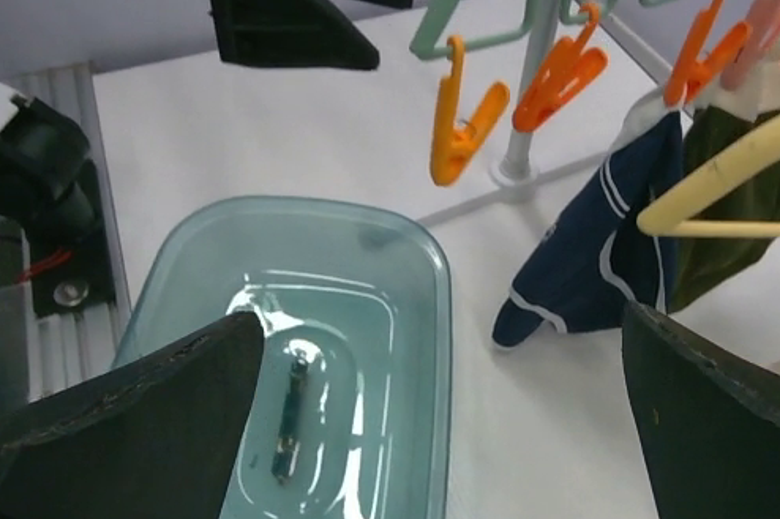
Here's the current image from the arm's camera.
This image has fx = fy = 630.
(1) If the gripper moves left in the camera's view, relative to the pink clip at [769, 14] is it heading toward it or away from it?
Options: away from it | toward it
Solution: away from it
(2) The pink clip sits toward which compass direction, east or west, if this photo was taken with the camera level and looking north?
Options: west | east
Solution: east
